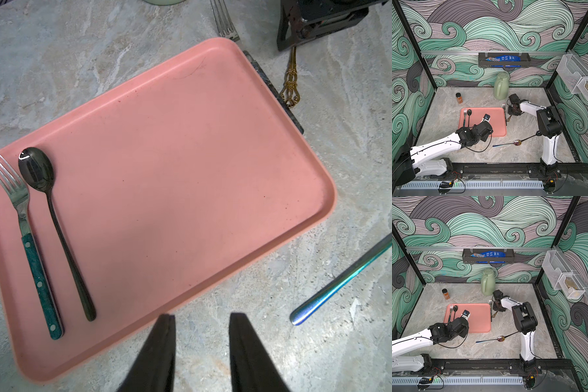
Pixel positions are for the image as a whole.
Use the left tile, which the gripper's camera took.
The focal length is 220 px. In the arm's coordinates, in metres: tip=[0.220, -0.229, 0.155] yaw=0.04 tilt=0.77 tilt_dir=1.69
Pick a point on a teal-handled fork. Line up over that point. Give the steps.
Teal-handled fork: at (30, 244)
Where the gripper would land: (213, 290)
Gap right in the image: about -0.209 m
Gap up in the image: about 0.047 m
Image right, in the arm's axes = (cos(yaw), sin(yaw)) = (cos(0.04), sin(0.04)) = (0.999, 0.040)
Image up, in the arm's axes = (-sin(yaw), cos(yaw)) = (-0.040, 0.999)
Move = gap right * image right + gap up * image up = -0.209 * (0.999, 0.040) + 0.047 * (-0.040, 0.999) = (-0.211, 0.039) m
Goal = tip + move = (0.220, -0.229) + (-0.211, 0.039) = (0.009, -0.190) m
Length of the move = sqrt((-0.211)^2 + 0.039^2) = 0.215 m
Lined up already (within 0.02 m)? 0.215 >= 0.02, so no
